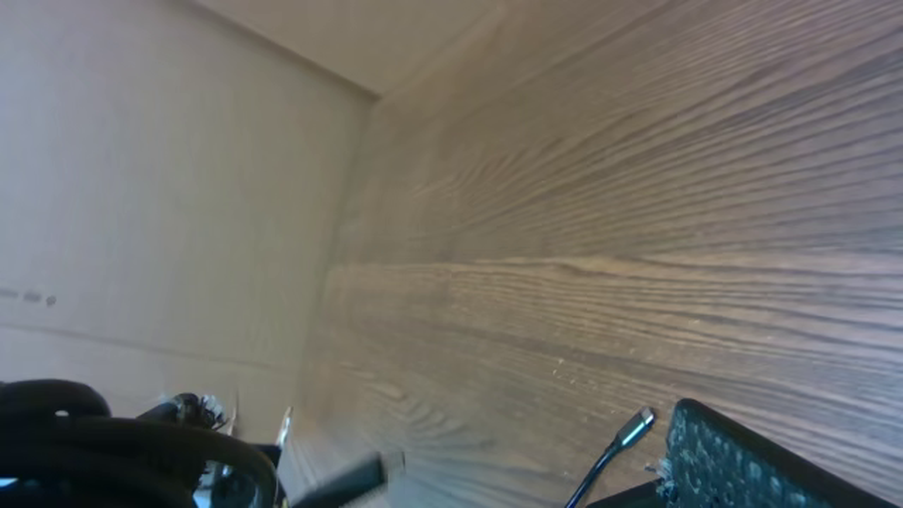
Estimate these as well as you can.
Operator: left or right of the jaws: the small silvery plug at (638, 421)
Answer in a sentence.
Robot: To line up with the small silvery plug at (638, 421), the gripper must shift right.
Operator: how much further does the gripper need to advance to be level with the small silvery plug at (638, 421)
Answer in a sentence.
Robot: The small silvery plug at (638, 421) lies ahead of the gripper tips, along the gripper axis, by 0.149 m.
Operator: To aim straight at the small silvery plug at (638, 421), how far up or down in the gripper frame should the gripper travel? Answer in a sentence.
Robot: Seen from the wrist camera, the small silvery plug at (638, 421) sits off the gripper axis vertically, at 0.147 m down.
